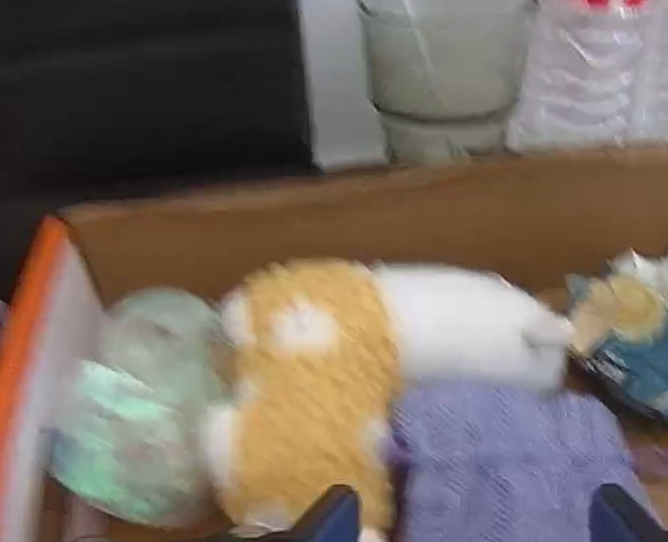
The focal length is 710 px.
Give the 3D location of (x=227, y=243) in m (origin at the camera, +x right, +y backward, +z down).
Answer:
(-0.041, -0.274, -0.011)

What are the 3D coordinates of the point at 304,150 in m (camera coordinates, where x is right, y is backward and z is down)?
(-0.013, -0.284, -0.048)

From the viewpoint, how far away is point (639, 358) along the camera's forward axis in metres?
0.243

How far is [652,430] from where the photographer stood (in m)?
0.238

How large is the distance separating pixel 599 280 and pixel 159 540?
0.637 ft

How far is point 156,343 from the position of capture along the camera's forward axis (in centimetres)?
21.4

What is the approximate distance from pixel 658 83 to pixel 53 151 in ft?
0.973

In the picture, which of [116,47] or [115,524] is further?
[116,47]

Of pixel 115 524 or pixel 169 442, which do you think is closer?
pixel 169 442

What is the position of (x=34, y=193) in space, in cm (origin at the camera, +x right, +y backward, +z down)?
(-13.2, -29.1, -3.5)

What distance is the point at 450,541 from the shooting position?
0.649 ft

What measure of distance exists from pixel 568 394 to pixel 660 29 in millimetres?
206

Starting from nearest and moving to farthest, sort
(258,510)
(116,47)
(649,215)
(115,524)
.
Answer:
1. (258,510)
2. (115,524)
3. (116,47)
4. (649,215)

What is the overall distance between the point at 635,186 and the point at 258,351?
16.8 centimetres

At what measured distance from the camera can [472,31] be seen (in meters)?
0.303

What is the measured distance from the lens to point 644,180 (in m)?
0.273

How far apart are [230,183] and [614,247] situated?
165 millimetres

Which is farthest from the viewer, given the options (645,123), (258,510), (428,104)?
(645,123)

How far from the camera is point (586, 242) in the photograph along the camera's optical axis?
0.288 m

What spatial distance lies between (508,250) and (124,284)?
15.8cm

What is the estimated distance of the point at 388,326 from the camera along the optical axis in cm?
23.1

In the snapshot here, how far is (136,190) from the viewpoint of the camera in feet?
0.958
